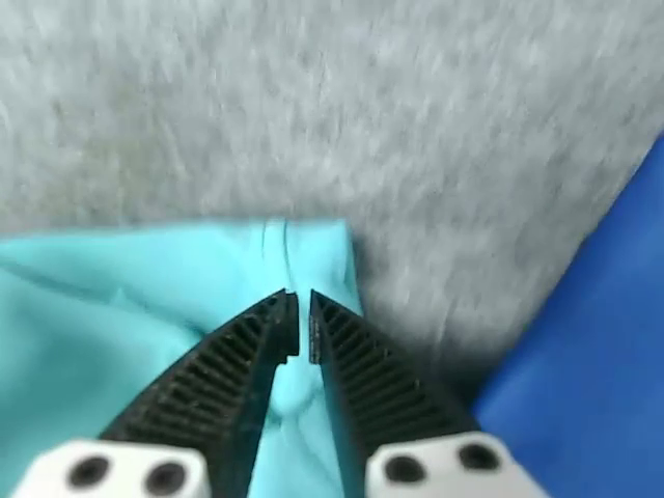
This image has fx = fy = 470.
What's the distance to pixel (261, 175) from the camera position? Tell me briefly.
Along the camera's viewing axis, pixel (261, 175) is 0.156 m out.
What's the distance to pixel (557, 97) from the camera position? Tell me briefly.
Along the camera's viewing axis, pixel (557, 97) is 0.146 m out.
What's the distance to pixel (145, 273) from the camera position? Tell me briefly.
Along the camera's viewing axis, pixel (145, 273) is 0.154 m out.
What's the distance to pixel (54, 222) from the camera position? Tell me briefly.
Along the camera's viewing axis, pixel (54, 222) is 0.163 m out.
